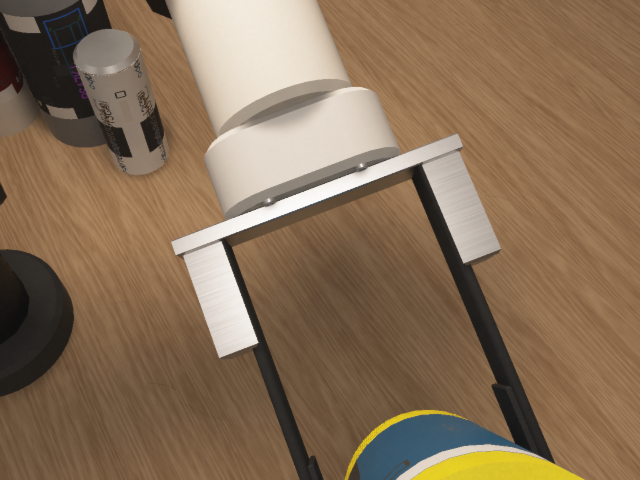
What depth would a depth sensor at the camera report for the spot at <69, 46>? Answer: 21.9 inches.
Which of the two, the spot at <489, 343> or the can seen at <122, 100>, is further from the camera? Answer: The can seen at <122, 100>.
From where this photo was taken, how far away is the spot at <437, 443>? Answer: 7.2 inches.
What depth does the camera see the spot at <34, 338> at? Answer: 20.0 inches.
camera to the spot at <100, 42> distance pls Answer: 21.3 inches.
